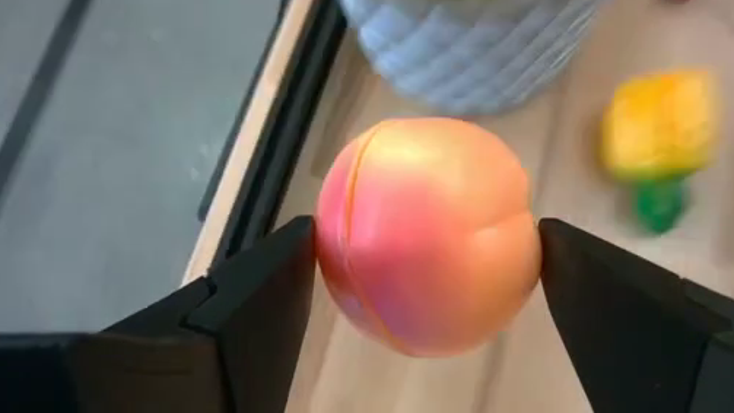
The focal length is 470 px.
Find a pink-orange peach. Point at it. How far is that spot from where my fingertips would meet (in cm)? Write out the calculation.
Where the fingertips would meet: pixel (428, 237), depth ≈ 11.0 cm
Pink-orange peach: pixel (428, 244), depth ≈ 9.2 cm
Ahead = object depth - fingertip depth = 9.2 - 11.0 = -1.8 cm
Right of the fingertips ≈ -0.2 cm
Down from the fingertips ≈ -0.2 cm
Distance = √(ahead² + right² + down²) = √((-1.8)² + (-0.2)² + (-0.2)²) = 1.8 cm
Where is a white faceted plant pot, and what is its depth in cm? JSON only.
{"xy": [466, 50], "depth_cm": 18.1}
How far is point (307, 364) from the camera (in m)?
0.257
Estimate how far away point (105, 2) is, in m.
1.386
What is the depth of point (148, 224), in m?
1.190
